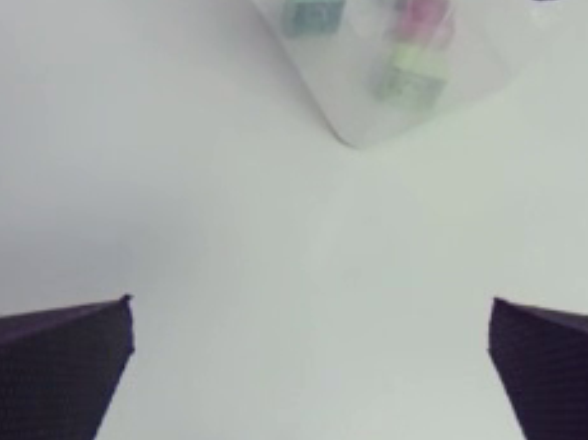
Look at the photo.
(1) Which one's further back, pixel column 411, row 227 or pixel column 288, row 405? Answer in a sentence.
Solution: Pixel column 411, row 227 lies farther out.
(2) Please determine how far apart pixel column 411, row 227 and pixel column 428, row 311 are. Tell me briefly.
Solution: Looks like 4.6 centimetres.
(3) Pixel column 428, row 311 or pixel column 199, row 34: which one is nearer the camera? Tell me briefly.
Solution: Pixel column 428, row 311, it seems.
(4) Quick one: depth of pixel column 232, row 82? Answer in a sentence.
Solution: It's roughly 32.6 centimetres from the lens.
(5) At what distance from the camera does pixel column 44, row 120 appear? Answer in a sentence.
Solution: Pixel column 44, row 120 sits about 30.0 centimetres away.
(6) How far back from the lens is pixel column 515, row 179? Answer in a sentence.
Solution: The depth is 32.5 centimetres.
